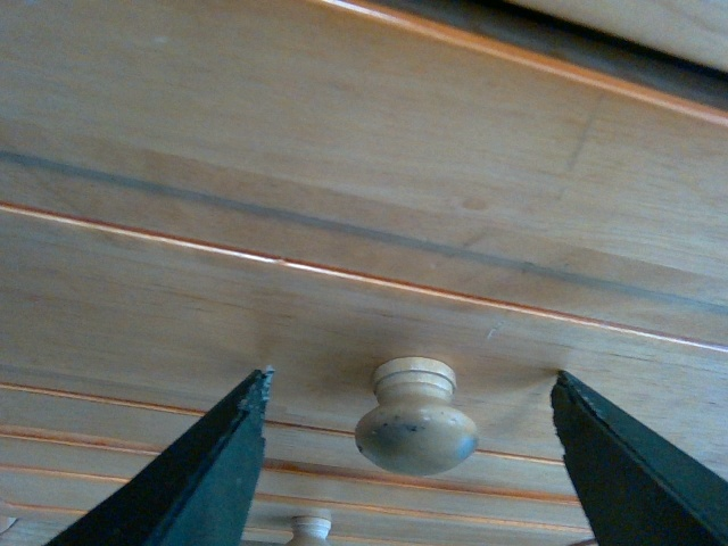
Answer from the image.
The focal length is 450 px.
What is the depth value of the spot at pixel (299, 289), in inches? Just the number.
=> 3.2
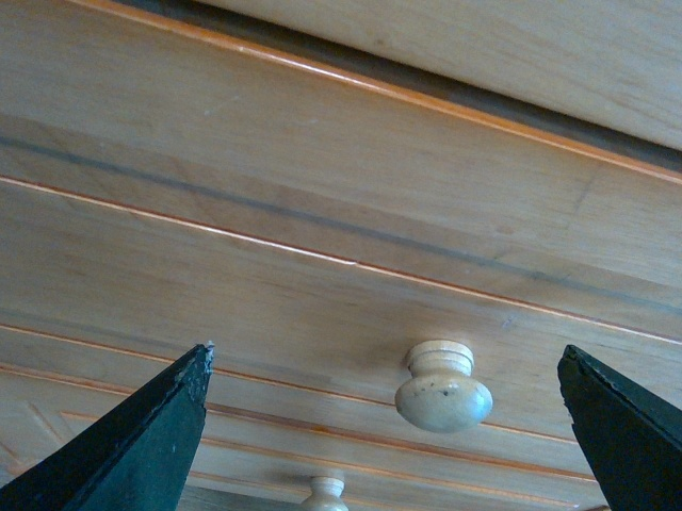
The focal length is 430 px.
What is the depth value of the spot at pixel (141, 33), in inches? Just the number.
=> 2.6
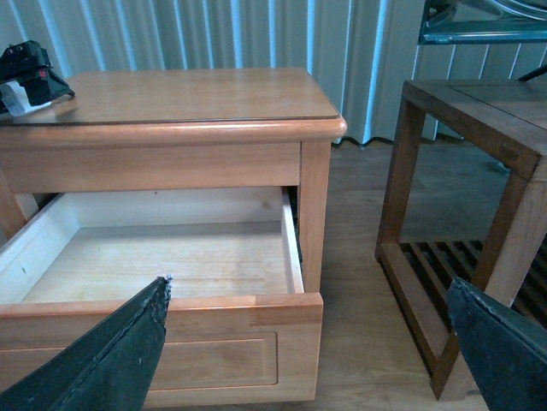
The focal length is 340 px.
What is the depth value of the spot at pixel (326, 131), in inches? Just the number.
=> 15.9
